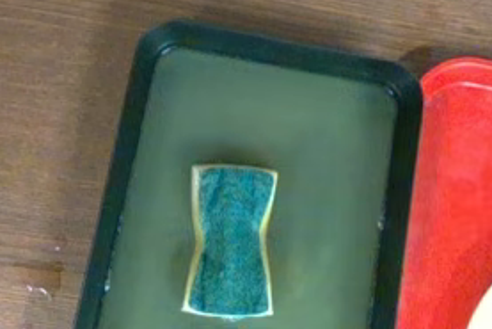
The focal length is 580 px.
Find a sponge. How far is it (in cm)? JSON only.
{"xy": [235, 189], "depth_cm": 36.0}
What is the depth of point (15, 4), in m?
0.407
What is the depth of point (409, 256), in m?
0.391
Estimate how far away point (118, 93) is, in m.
0.401
